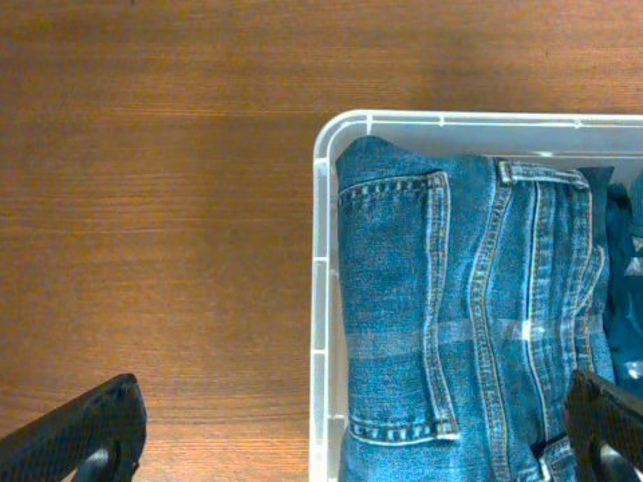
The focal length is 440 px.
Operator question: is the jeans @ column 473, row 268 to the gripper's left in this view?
No.
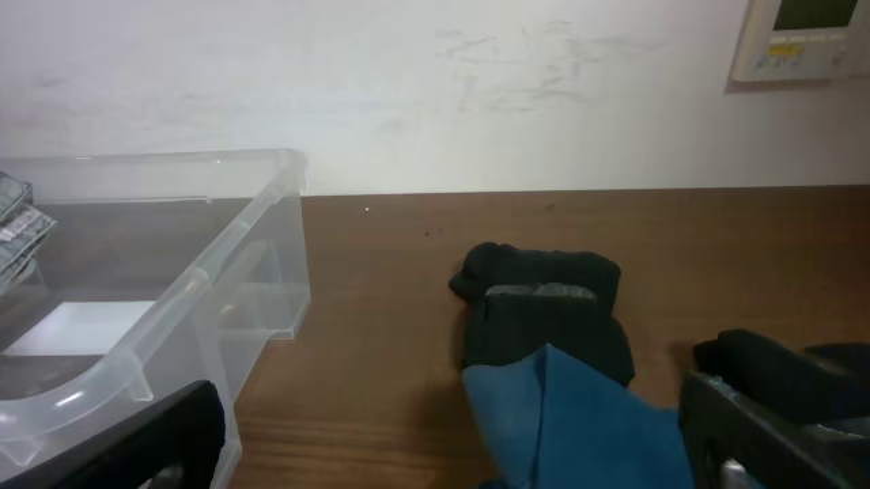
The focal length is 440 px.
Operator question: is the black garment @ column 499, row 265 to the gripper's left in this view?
No.
